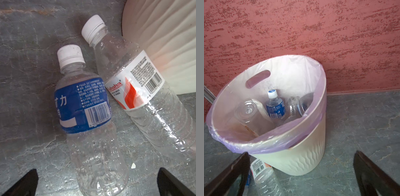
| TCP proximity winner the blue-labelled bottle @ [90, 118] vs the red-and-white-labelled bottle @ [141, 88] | The blue-labelled bottle |
